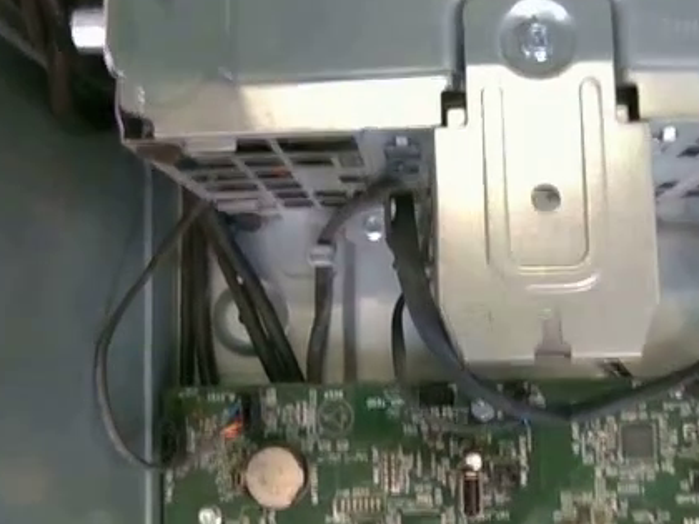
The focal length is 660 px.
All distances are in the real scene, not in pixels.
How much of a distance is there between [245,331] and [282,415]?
0.120ft

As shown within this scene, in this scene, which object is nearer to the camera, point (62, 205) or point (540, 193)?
point (540, 193)

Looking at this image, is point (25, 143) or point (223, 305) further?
point (223, 305)

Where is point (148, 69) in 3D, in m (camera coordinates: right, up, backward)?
(-0.031, 0.030, -0.108)

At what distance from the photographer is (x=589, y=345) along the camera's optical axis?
14.0 cm

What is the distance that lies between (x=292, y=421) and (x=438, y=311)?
9.5 cm

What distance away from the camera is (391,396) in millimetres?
223

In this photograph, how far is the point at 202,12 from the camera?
14.1 cm

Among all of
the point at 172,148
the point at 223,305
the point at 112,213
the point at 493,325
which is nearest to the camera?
the point at 493,325

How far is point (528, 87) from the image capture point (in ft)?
0.483

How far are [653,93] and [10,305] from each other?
154 millimetres

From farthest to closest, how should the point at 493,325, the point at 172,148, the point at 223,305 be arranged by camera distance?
the point at 223,305 > the point at 172,148 > the point at 493,325

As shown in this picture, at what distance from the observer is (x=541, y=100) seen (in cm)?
14.7

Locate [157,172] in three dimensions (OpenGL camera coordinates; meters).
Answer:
(-0.066, 0.031, -0.236)

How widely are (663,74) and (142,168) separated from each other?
16.4 cm

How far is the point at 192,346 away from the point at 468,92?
145 millimetres

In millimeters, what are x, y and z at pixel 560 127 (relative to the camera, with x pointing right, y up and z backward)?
(47, 30, -146)

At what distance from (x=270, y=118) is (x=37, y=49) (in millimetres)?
57

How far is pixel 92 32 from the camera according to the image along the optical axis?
9.5 centimetres

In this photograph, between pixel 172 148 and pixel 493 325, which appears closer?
pixel 493 325

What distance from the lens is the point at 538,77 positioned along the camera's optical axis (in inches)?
5.80

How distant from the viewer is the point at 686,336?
0.227 metres

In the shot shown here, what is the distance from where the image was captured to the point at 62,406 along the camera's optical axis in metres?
0.175
